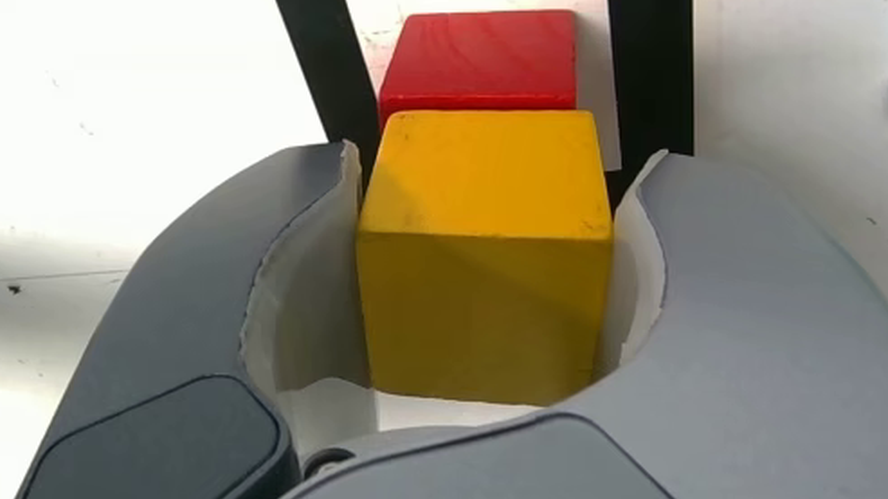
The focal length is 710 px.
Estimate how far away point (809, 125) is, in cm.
17.2
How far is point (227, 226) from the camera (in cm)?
9.6
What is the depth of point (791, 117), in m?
0.172
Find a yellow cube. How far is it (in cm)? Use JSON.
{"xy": [483, 253], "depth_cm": 10.8}
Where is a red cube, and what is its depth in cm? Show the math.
Pixel: (480, 63)
Edges: (386, 71), (576, 53)
Span in pixels = √((576 − 386)² + (71 − 53)²) = 191 px
Physical span ≈ 4.0 cm
Depth = focal length × physical span ÷ span in pixels = 710 × 4.0 ÷ 191 = 14.9 cm
